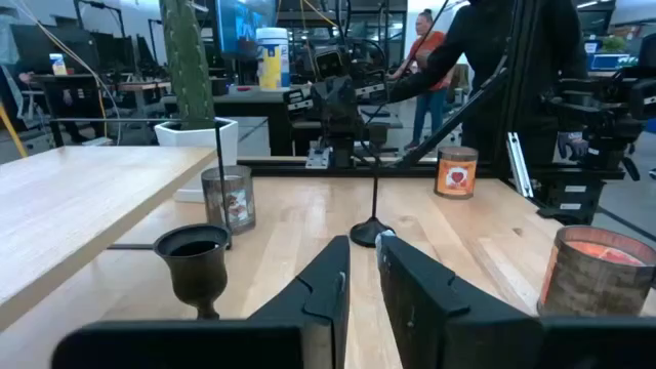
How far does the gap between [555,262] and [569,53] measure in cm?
73.0

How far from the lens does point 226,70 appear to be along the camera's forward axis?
117.2cm

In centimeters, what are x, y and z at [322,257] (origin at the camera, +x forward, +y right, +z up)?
(8.6, -0.2, -1.8)

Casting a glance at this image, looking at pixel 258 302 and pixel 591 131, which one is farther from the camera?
pixel 591 131

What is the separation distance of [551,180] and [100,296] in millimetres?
883

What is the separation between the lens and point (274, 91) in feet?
3.932

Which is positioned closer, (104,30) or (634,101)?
(634,101)

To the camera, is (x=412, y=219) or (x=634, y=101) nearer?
(x=412, y=219)

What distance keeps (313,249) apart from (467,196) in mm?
351

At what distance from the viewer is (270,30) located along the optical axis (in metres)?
1.156

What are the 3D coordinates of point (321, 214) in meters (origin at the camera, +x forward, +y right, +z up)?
(0.576, -0.016, -0.047)

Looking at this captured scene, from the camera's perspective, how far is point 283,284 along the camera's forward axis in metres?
0.392

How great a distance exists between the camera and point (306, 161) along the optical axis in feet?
2.693

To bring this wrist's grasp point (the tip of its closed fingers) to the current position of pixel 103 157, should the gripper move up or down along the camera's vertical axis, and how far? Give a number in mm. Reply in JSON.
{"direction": "up", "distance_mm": 53}

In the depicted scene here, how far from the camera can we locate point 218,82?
44.67 inches

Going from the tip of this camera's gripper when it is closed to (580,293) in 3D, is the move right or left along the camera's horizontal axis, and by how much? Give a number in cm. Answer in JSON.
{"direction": "right", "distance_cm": 21.7}

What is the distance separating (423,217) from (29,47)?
4.323 meters

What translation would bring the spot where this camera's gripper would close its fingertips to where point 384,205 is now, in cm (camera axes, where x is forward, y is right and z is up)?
(50.7, 9.0, -1.4)

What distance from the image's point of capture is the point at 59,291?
1.235 ft

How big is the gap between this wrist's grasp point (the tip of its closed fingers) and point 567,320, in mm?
76

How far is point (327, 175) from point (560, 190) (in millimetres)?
547

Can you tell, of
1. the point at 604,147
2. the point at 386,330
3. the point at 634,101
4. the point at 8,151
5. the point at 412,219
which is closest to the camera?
the point at 386,330

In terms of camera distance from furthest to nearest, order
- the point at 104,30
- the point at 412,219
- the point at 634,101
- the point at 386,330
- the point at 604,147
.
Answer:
1. the point at 104,30
2. the point at 604,147
3. the point at 634,101
4. the point at 412,219
5. the point at 386,330

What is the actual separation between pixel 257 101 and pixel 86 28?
11.357ft

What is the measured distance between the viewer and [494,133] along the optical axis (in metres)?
0.765

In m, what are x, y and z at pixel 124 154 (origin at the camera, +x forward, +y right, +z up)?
(0.376, -0.235, 0.038)

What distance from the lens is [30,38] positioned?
3208mm
